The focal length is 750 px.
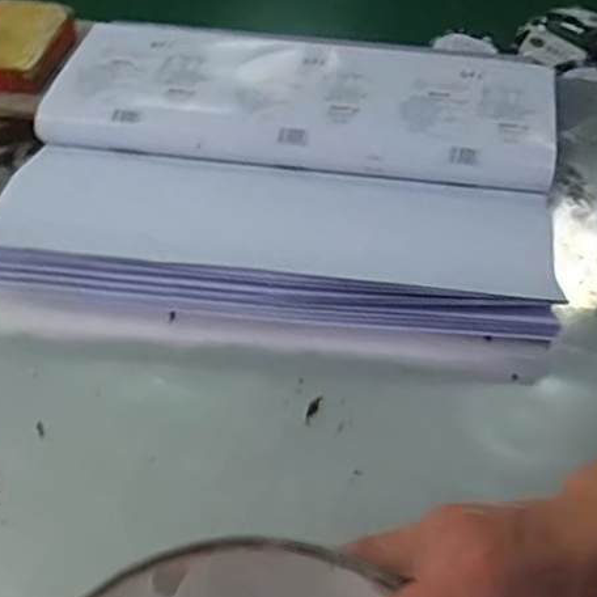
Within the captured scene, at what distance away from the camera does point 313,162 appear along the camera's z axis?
709 mm

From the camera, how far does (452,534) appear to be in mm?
334

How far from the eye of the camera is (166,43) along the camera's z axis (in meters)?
0.787

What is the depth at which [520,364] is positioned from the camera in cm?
57.1

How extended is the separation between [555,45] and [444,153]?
1328 millimetres

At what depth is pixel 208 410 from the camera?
56.3cm

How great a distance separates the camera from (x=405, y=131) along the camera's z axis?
0.694m

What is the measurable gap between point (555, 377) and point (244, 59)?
0.450 metres

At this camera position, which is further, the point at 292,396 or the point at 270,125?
the point at 270,125

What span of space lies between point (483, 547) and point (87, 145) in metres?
0.564

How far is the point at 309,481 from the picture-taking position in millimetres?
529

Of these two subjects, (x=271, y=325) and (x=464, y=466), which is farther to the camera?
(x=271, y=325)

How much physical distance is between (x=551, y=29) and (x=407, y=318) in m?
1.552

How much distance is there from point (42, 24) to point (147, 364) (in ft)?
1.363

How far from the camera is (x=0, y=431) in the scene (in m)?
0.555

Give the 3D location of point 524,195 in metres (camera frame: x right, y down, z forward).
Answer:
(0.213, -0.097, 0.695)

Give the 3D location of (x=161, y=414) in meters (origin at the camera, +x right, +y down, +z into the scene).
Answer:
(-0.100, 0.085, 0.561)

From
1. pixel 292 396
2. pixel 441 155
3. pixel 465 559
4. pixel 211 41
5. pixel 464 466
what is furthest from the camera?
pixel 211 41

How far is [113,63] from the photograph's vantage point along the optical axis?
30.10 inches

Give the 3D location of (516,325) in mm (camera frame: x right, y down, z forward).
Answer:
(170, 21, 573)

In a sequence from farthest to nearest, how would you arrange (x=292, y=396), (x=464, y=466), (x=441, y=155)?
(x=441, y=155) → (x=292, y=396) → (x=464, y=466)

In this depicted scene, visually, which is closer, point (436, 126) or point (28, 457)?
point (28, 457)

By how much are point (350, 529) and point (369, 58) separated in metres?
0.480
